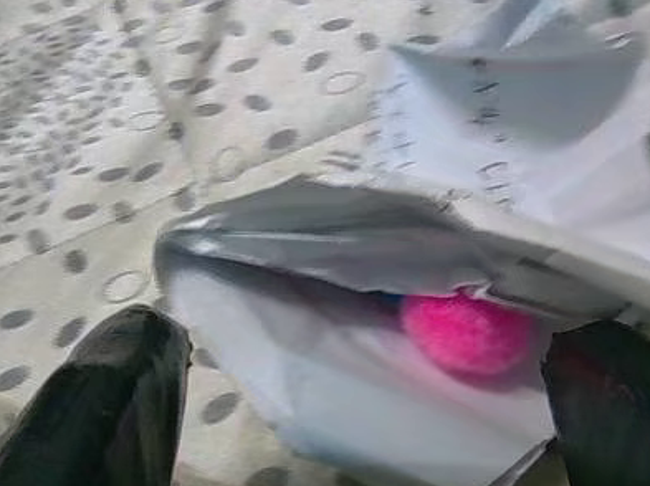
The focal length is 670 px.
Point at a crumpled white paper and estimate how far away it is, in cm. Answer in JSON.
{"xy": [447, 278], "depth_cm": 10.3}
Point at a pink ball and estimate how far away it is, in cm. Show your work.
Position in the image: (467, 333)
Edge pixels: (403, 319), (527, 352)
Apparent span = √((527 − 403)² + (352 − 319)²) = 128 px
Physical span ≈ 2.0 cm
Depth = focal length × physical span ÷ apparent span = 670 × 2.0 ÷ 128 = 10.5 cm
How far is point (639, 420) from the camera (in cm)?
7.4
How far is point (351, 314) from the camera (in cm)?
11.1
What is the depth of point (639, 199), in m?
0.10
